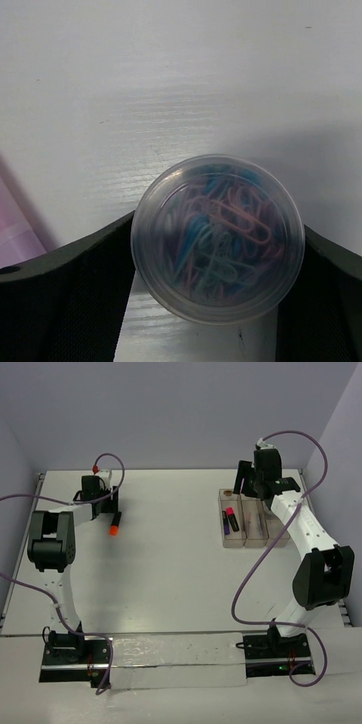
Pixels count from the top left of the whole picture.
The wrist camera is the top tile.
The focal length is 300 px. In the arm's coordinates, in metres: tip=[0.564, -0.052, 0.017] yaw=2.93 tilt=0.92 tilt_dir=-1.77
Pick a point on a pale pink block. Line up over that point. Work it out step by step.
Pale pink block: at (5, 218)
Where the gripper would land: (209, 217)
Error right in the picture ≈ -0.098 m
Error up in the picture ≈ -0.001 m
Picture right, in the arm's axes = (cos(yaw), sin(yaw)) = (cos(2.93), sin(2.93)) = (-0.978, 0.210)
Picture up, in the arm's axes = (-sin(yaw), cos(yaw)) = (-0.210, -0.978)
Move = error right × picture right + error up × picture up = -0.098 × (-0.978, 0.210) + (-0.001) × (-0.210, -0.978) = (0.096, -0.020) m
Goal = tip + move = (0.564, -0.052) + (0.096, -0.020) = (0.660, -0.072) m
Length of the move = √(0.096² + (-0.020)²) = 0.098 m
Already lined up (within 0.02 m)? 0.098 ≥ 0.02, so no
